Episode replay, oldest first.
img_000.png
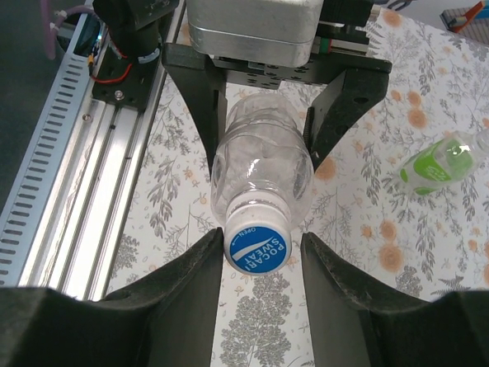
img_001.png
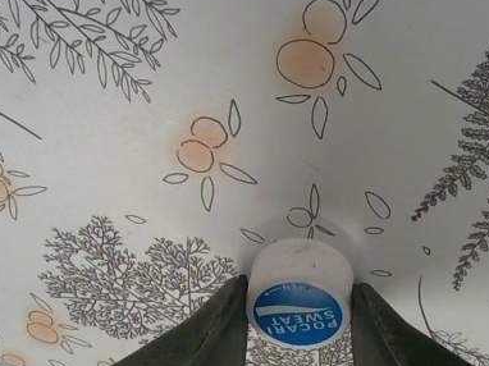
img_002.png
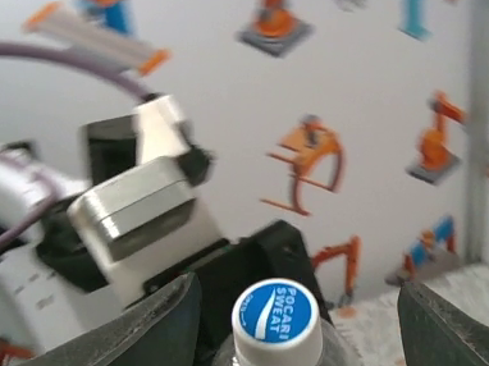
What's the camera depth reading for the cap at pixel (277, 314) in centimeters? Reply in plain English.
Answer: From the lens, the cap at pixel (277, 314) is about 16.7 cm away.
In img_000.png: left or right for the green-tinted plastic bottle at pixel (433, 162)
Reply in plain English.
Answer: Relative to my fingers, the green-tinted plastic bottle at pixel (433, 162) is on my right.
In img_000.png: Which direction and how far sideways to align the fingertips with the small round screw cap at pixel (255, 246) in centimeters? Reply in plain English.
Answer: Seen from the wrist camera, the small round screw cap at pixel (255, 246) is offset from the fingertips by 0.2 cm to the left.
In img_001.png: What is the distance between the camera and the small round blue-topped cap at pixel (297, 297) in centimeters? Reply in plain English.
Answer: From where the picture was taken, the small round blue-topped cap at pixel (297, 297) is about 13.3 cm away.
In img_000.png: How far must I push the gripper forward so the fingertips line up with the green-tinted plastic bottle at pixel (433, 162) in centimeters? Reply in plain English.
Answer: The approach-axis offset between the TCP and the green-tinted plastic bottle at pixel (433, 162) is 24.0 cm.
